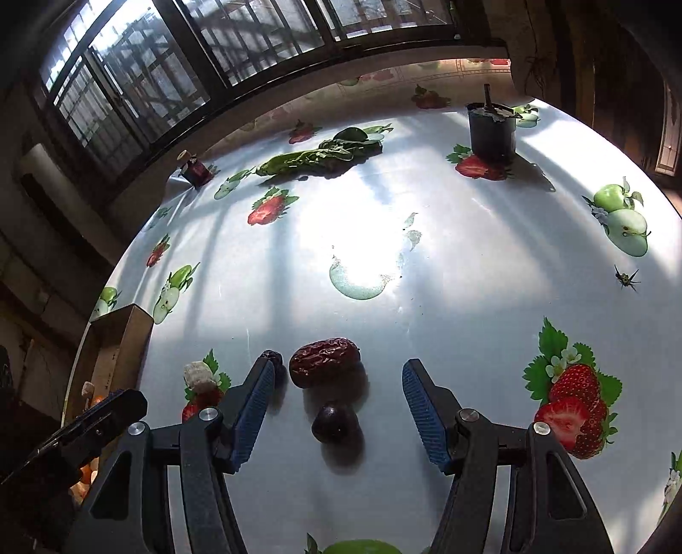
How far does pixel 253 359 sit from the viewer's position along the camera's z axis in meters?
0.193

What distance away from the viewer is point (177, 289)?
0.295 metres

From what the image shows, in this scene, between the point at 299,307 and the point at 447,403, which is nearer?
the point at 447,403

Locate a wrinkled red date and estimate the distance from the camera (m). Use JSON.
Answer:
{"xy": [325, 362], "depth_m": 0.147}

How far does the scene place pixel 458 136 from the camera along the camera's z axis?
282 mm

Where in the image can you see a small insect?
(624, 278)

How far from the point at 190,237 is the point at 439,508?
0.449 metres

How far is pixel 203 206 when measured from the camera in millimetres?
431

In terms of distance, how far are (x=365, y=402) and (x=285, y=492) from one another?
0.261 ft

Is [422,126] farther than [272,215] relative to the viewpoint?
Yes

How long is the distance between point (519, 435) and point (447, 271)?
13.5cm

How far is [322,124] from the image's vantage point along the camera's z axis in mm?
451

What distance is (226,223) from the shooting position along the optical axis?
34.4 cm

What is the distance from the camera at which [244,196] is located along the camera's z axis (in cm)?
37.6

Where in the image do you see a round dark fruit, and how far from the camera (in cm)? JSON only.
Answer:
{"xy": [333, 422], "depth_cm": 12.9}

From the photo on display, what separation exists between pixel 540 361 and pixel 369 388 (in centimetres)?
10.9

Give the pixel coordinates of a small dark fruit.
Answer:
[273,358]

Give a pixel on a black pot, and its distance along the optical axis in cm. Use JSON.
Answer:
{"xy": [490, 127], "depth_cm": 20.0}

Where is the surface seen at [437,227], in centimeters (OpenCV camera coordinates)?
(8.4, -5.6, 20.4)

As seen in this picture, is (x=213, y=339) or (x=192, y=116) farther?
(x=192, y=116)

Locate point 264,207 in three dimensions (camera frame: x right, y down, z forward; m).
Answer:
(-0.096, -0.115, 0.325)

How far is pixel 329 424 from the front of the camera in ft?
0.425
